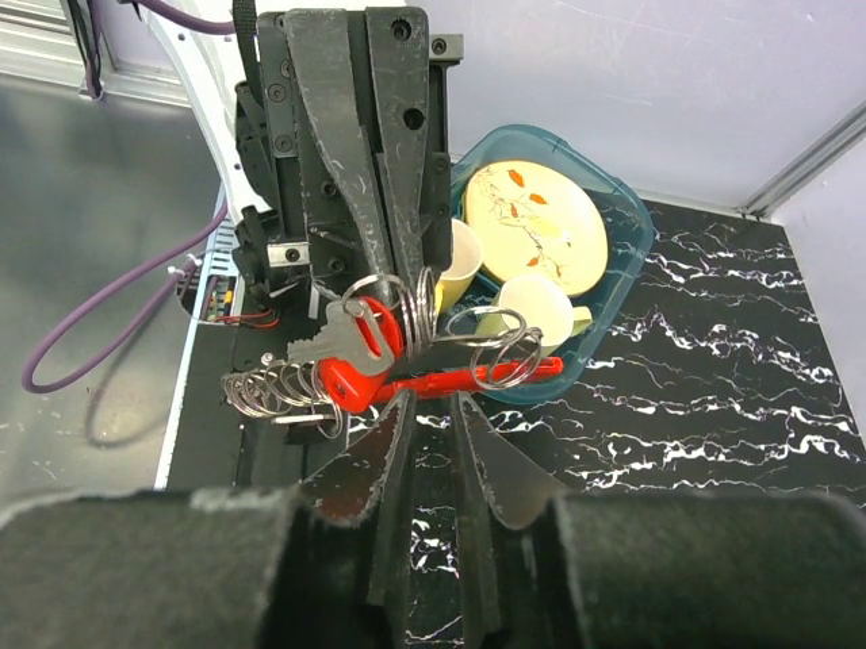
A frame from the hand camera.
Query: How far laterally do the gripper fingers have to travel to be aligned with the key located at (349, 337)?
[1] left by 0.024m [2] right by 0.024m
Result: [1]
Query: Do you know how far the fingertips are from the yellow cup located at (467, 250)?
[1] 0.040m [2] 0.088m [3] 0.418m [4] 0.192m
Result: [3]
